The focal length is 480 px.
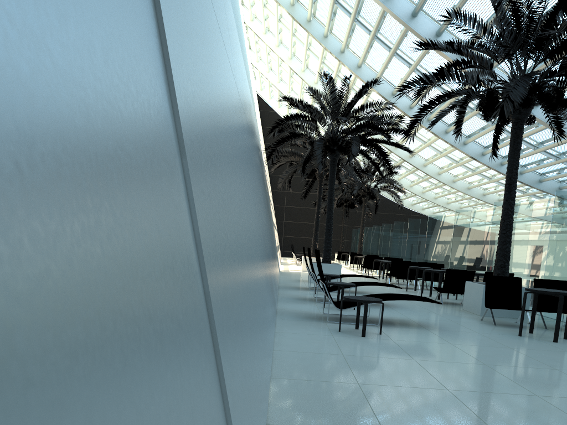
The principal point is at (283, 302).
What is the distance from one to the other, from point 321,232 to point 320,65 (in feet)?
57.3

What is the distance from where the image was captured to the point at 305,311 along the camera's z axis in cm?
883

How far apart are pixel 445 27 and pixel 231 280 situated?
15.3 m

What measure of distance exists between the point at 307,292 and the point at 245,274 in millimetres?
9043

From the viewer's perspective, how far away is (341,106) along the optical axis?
14.9 m

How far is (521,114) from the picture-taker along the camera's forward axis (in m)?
9.94

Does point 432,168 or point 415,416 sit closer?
point 415,416

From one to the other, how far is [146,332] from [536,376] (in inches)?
204

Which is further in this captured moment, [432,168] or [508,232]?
[432,168]

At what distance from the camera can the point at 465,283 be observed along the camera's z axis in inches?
429

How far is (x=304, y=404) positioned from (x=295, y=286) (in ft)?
33.0

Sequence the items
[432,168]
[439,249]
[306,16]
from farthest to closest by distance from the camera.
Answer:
[432,168] → [306,16] → [439,249]

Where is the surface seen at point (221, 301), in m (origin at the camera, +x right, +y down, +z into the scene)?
(-0.26, 0.00, 2.02)

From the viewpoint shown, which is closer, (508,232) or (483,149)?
(508,232)

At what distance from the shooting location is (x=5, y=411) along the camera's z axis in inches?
19.7

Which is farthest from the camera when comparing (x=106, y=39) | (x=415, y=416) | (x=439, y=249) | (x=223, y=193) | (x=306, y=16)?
(x=306, y=16)

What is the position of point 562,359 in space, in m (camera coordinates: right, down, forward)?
(3.55, 0.73, 6.14)

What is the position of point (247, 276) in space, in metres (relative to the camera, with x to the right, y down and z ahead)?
(-0.26, -0.19, 3.50)

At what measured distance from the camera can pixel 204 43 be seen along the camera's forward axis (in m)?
2.91

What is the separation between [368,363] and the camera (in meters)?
5.19

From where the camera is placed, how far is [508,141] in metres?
18.9

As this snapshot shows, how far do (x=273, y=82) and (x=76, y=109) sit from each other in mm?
34963

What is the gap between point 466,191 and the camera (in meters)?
27.6
